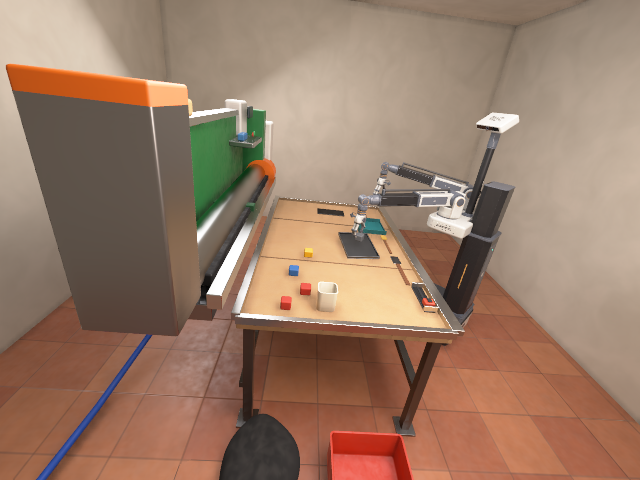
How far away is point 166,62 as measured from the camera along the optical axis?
3590 millimetres

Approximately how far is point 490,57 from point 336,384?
13.430 feet

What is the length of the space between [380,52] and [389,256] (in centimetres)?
284.9

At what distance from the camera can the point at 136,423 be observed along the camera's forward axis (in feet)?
5.236

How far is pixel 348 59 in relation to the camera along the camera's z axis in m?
3.619

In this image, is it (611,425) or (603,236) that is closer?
(611,425)

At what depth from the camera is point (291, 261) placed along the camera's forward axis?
1.815 meters

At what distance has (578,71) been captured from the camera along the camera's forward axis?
103.76 inches

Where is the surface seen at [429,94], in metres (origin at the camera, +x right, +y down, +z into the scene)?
(1.392, -1.850, 3.805)

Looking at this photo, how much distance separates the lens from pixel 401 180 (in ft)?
14.024

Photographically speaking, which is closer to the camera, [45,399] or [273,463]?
[273,463]

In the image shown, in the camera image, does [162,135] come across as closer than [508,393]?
Yes

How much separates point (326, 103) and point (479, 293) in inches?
113.78

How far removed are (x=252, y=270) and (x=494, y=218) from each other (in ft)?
5.340

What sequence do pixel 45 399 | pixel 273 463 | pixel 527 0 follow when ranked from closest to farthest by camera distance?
pixel 273 463 < pixel 45 399 < pixel 527 0

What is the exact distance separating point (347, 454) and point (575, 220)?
101.56 inches

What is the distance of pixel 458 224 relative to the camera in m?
2.023

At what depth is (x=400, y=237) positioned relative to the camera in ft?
7.448

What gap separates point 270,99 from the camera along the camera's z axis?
149.12 inches

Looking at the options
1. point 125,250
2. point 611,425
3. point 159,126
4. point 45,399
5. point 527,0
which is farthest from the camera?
point 527,0

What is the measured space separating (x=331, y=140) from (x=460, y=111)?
1714 mm

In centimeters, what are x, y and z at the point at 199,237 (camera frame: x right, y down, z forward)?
(-52.3, -1.1, 130.0)

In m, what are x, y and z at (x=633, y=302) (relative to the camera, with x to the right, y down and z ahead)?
(2.140, 0.427, 2.042)
